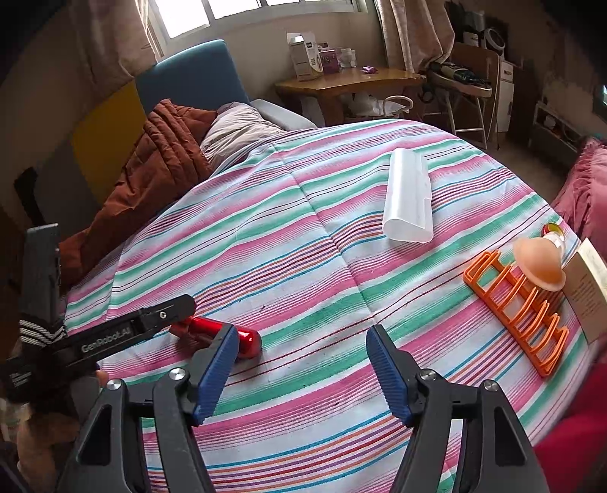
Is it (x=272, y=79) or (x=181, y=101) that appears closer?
(x=181, y=101)

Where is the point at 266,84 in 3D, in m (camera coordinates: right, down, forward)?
(-0.171, -0.884, 0.878)

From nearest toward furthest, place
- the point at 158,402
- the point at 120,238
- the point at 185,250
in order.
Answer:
the point at 158,402 → the point at 185,250 → the point at 120,238

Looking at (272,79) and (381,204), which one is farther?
(272,79)

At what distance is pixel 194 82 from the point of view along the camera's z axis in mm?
585

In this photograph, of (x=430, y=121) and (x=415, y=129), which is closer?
(x=415, y=129)

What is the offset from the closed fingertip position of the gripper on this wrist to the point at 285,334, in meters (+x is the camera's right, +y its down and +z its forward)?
(-0.015, 0.022, 0.063)

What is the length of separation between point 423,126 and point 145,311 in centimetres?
53.0

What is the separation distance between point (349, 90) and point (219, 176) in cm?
57.1

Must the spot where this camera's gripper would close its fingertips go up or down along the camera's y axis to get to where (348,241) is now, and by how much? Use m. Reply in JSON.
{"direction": "up", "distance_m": 0.060}

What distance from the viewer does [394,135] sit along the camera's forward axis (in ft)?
1.16

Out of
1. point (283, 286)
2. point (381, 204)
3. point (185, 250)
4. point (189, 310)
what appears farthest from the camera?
point (185, 250)

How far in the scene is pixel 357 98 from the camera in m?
0.73

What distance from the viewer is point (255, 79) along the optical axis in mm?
839

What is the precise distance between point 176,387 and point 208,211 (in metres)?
0.30

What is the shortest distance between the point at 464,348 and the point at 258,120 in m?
0.61

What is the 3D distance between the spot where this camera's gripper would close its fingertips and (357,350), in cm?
6.5

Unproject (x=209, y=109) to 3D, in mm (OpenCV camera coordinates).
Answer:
(-338, -574, 669)

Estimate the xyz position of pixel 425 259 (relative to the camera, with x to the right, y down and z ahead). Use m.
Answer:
(0.118, -0.006, 0.202)

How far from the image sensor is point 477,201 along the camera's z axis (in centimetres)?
22.8

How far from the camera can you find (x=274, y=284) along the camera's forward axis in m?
0.23

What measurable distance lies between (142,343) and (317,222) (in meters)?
0.25

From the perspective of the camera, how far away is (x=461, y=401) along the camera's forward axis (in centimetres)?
6.0

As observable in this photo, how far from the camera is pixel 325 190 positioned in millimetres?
295

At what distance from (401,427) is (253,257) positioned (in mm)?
217

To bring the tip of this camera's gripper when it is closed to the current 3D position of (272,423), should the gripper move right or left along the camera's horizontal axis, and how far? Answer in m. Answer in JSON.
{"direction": "left", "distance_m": 0.024}

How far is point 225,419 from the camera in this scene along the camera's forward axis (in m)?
0.15
